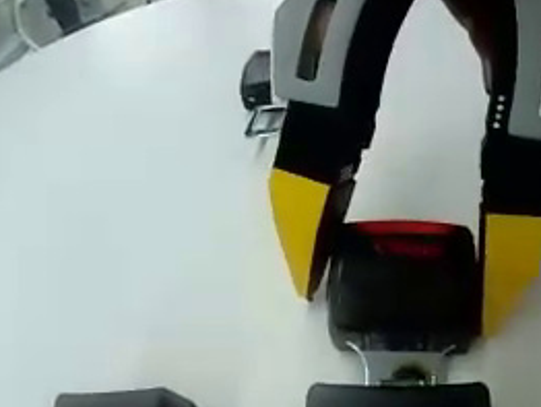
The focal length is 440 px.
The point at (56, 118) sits 35.2 cm from the camera.
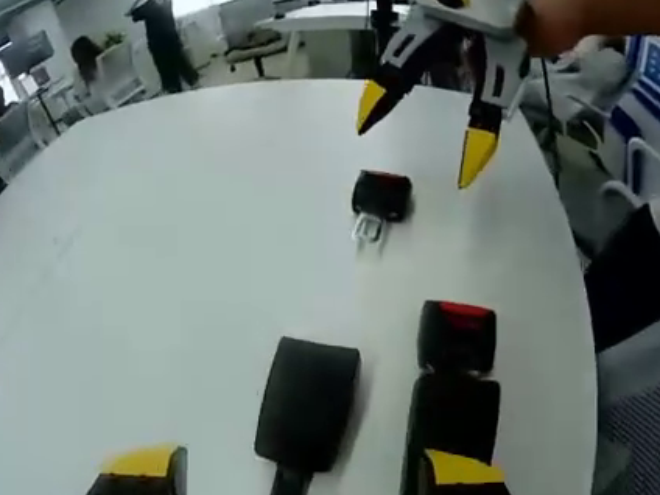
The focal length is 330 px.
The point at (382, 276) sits 25.4 cm from the camera.
